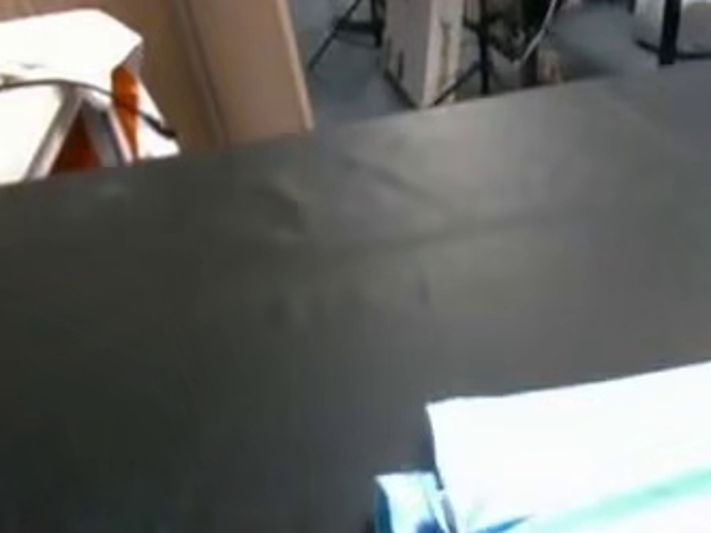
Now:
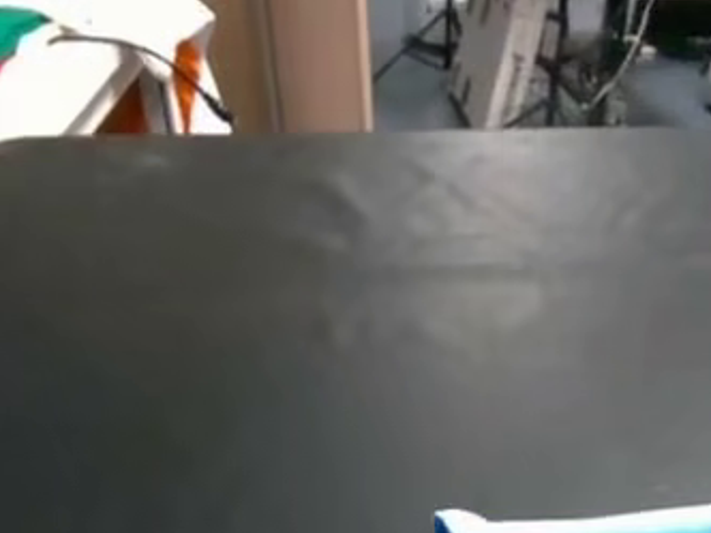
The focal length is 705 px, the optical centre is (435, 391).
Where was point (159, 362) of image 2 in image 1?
[151, 360]
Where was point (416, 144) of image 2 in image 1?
[343, 137]
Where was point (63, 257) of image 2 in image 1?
[51, 287]
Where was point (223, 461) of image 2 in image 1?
[217, 427]
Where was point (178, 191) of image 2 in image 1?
[140, 214]
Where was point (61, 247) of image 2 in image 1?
[47, 279]
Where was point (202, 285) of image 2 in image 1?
[175, 291]
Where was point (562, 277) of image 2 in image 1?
[480, 234]
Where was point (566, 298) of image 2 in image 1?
[484, 252]
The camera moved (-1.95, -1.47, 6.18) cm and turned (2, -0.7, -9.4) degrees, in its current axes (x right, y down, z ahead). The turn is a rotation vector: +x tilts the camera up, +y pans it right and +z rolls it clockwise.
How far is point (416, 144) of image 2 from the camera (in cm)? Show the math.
Same point in image 1: (343, 137)
Lens distortion: small
Without the rotation = (343, 137) rotated by (-2, 0.7, 9.4) degrees = (393, 154)
Disparity in x = 393 - 416 = -23 px
Pixels from centre = 393 - 435 = -42 px
Depth = (focal length × move right - pixels from centre × move ahead) / disparity = (705 × (-1.95) - (-42) × 6.18) / (-23) = (-1374.75 - (-259.56)) / (-23) = -1115.19 / (-23) = 48.5 cm
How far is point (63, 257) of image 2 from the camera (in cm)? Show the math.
Same point in image 1: (51, 287)
Lens distortion: small
Without the rotation = (51, 287) rotated by (-2, 0.7, 9.4) degrees = (84, 253)
Disparity in x = 84 - 63 = 21 px
Pixels from centre = 84 - 435 = -351 px
Depth = (focal length × move right - pixels from centre × move ahead) / disparity = (705 × (-1.95) - (-351) × 6.18) / 21 = (-1374.75 - (-2169.18)) / 21 = 794.43 / 21 = 37.8 cm
